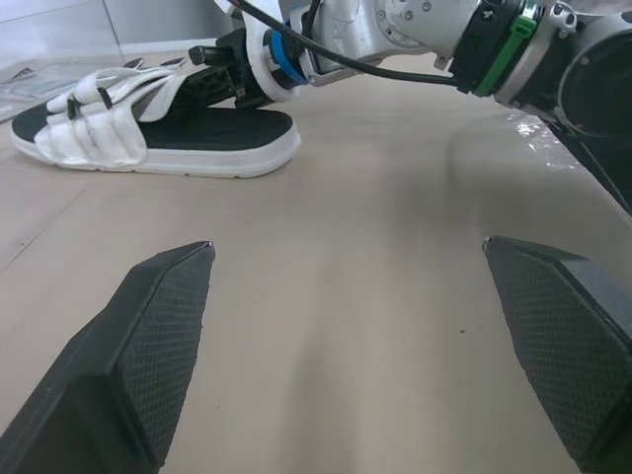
At which pixel can you see the fastened sandal, and how far away, in centimeters? Answer: 149,137, 32.0 cm
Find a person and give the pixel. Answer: not in frame
Looking at this photo, what's the depth of the spot at pixel 304,435, in centimeters? Answer: 15.6 cm
